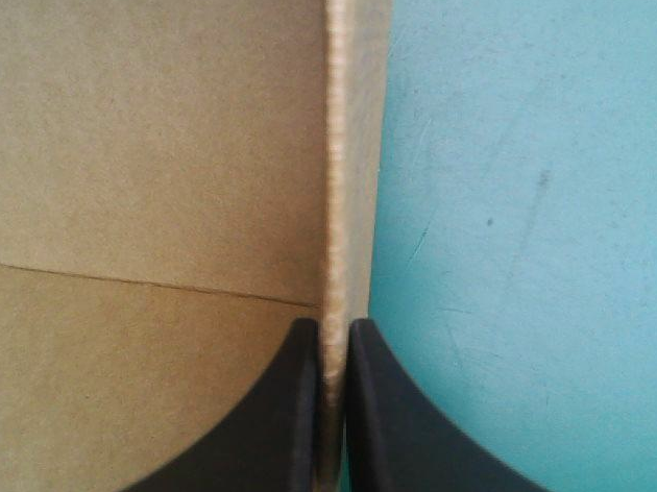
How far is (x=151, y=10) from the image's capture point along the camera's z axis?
164 mm

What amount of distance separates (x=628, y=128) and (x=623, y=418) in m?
0.161

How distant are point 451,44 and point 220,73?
6.93 inches

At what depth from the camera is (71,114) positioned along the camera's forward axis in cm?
18.4

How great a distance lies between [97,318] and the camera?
0.199 meters

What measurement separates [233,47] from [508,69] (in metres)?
0.189

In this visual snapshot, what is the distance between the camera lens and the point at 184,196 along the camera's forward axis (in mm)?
190

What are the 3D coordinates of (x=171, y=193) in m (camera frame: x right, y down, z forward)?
(-0.058, -0.020, 0.191)

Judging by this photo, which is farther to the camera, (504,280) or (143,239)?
(504,280)

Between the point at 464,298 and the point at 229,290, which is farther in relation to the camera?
the point at 464,298

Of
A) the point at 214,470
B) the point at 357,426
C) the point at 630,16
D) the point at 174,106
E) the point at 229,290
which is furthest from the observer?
the point at 630,16

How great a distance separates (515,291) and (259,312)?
6.45 inches

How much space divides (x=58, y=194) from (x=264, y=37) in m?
0.102

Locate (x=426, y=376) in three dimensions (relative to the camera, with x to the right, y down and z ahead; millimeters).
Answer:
(56, 75, 302)

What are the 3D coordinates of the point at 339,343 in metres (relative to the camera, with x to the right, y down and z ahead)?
(0.002, 0.019, 0.104)

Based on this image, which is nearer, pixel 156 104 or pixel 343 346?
pixel 343 346

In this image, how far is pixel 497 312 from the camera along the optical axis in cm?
29.7

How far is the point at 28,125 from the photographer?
18.9cm

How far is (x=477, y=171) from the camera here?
0.973ft

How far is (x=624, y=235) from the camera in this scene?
0.290 meters

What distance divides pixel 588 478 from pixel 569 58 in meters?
0.236

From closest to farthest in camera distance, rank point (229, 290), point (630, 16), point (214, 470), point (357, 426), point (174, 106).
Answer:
1. point (214, 470)
2. point (357, 426)
3. point (174, 106)
4. point (229, 290)
5. point (630, 16)

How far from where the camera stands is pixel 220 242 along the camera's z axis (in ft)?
0.645
